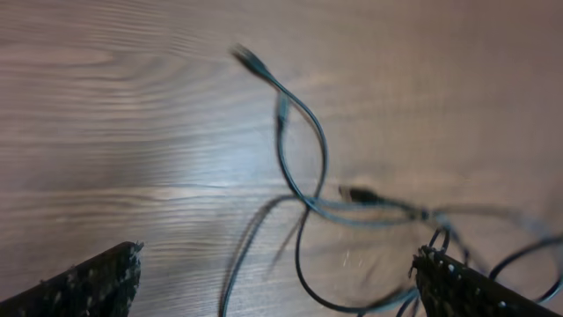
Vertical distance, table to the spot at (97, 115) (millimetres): 0
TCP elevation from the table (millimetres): 190
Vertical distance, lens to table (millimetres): 282
